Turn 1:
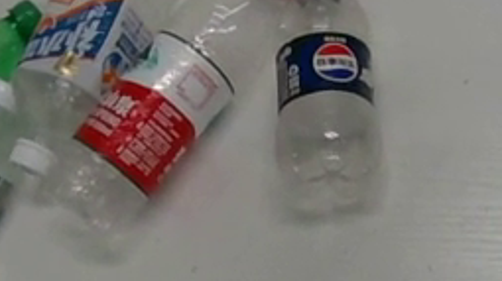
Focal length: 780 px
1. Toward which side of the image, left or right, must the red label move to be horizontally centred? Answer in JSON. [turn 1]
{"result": "right"}
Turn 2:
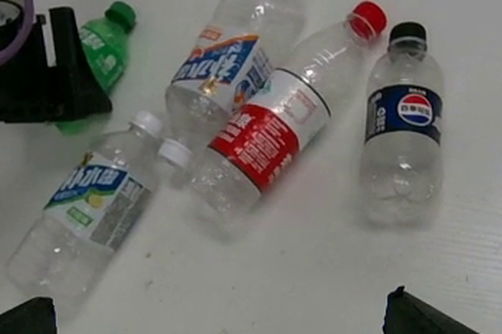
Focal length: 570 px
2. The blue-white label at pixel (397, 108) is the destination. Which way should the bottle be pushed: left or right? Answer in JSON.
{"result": "right"}
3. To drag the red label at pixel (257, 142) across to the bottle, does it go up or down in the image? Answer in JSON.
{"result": "up"}
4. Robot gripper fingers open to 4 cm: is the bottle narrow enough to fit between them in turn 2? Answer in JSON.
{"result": false}
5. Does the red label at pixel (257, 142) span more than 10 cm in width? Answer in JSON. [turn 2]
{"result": false}
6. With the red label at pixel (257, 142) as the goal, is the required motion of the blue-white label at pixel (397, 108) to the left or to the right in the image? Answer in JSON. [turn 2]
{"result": "left"}
